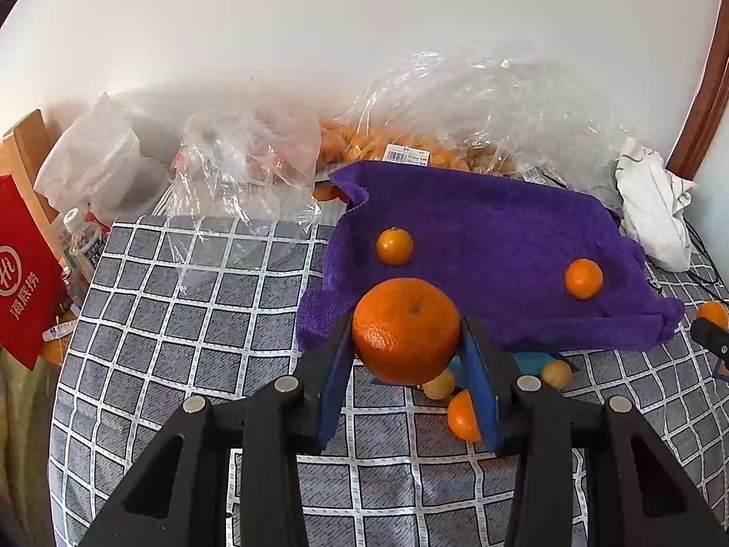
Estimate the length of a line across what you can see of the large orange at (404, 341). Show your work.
True size ≈ 4.0 cm
Opposite edges: (401, 385), (410, 278)
Apparent size = √((410 − 401)² + (385 − 278)²) = 107 px
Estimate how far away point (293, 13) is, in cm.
33.5
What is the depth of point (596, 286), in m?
0.274
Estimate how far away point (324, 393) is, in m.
0.073
